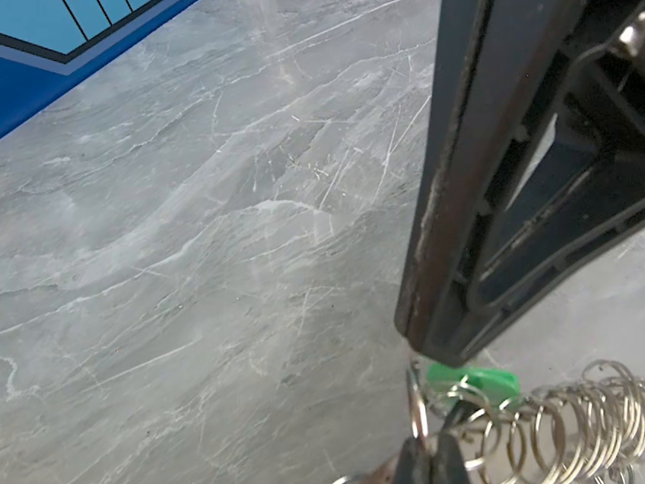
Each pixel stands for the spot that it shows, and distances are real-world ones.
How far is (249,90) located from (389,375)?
0.34 meters

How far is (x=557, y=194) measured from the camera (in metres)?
0.11

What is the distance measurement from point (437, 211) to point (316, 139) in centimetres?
35.5

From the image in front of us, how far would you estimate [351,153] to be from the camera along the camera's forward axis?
1.378 feet

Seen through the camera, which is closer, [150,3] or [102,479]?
[102,479]

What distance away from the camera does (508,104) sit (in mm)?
81

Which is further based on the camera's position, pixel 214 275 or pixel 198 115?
pixel 198 115

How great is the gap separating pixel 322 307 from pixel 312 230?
2.52 inches

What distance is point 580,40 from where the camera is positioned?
0.08m

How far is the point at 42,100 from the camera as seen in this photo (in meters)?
0.65

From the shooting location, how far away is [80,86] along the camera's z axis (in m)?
0.62

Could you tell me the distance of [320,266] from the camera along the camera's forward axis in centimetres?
35.1

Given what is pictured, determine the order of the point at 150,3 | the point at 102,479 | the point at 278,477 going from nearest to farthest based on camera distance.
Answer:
the point at 278,477
the point at 102,479
the point at 150,3

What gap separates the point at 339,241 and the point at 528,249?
0.26m

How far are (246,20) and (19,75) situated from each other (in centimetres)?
24.6

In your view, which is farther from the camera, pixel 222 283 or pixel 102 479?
pixel 222 283

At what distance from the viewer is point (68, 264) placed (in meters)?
0.42

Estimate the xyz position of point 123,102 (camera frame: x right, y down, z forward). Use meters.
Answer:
(-0.198, -0.139, 0.571)

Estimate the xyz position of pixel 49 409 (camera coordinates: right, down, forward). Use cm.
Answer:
(-14.7, 8.4, 34.1)

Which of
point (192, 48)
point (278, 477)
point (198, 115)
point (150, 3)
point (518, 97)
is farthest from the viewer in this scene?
point (150, 3)

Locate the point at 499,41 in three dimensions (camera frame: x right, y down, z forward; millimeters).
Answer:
(31, -33, 83)

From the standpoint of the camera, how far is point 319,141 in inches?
17.40

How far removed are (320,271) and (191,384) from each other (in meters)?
0.09
